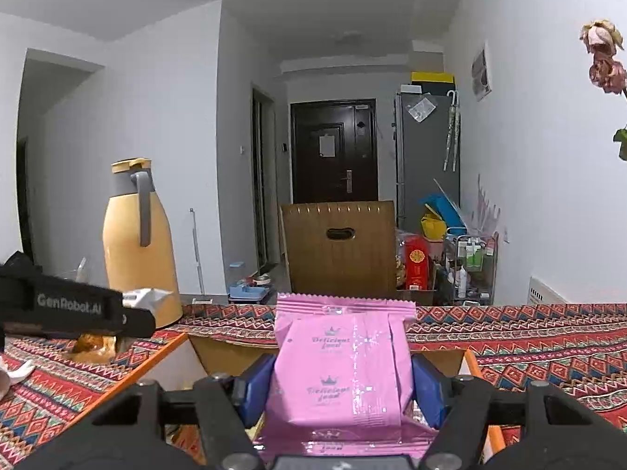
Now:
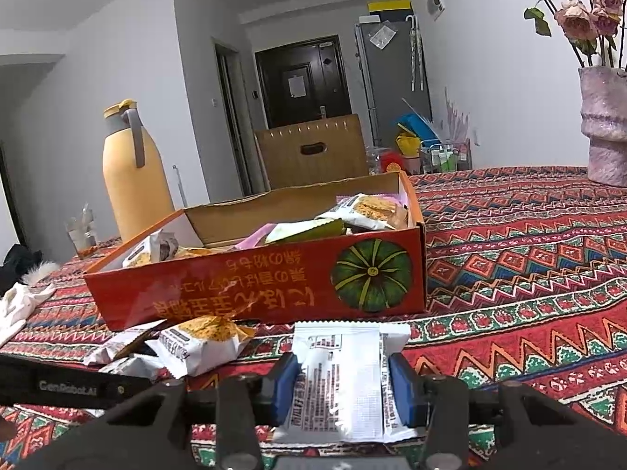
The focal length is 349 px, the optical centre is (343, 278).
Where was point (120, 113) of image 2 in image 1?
[129, 172]
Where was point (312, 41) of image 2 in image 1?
[348, 101]
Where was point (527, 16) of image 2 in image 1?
[616, 138]
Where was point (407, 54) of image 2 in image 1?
[444, 131]
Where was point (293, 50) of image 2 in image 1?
[328, 108]
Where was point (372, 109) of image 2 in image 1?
[400, 185]
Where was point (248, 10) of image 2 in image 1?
[291, 59]
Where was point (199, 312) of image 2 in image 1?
out of view
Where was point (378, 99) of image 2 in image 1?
[408, 175]
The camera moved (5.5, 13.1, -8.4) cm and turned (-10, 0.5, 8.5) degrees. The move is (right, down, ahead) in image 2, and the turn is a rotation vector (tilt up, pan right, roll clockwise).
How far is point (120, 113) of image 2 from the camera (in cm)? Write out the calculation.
Match in image 1: (129, 172)
Lens distortion: too large to triangulate
Depth by eye ~ 55.0 cm
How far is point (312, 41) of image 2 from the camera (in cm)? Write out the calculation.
Match in image 1: (348, 101)
Lens distortion: too large to triangulate
Depth by eye ~ 394.4 cm
